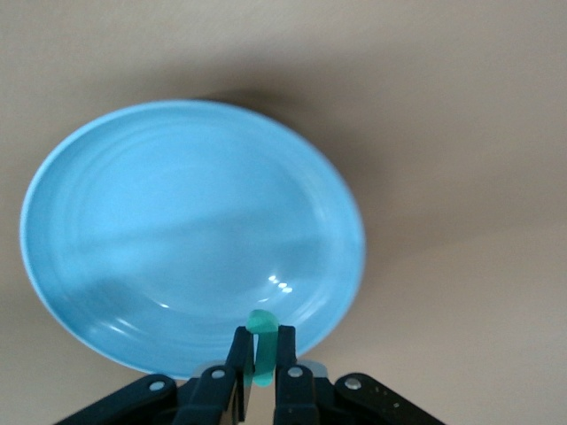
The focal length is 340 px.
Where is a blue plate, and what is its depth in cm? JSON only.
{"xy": [177, 229], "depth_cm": 21.7}
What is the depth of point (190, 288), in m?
0.237
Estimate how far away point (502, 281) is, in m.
0.266
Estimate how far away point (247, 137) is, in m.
0.191
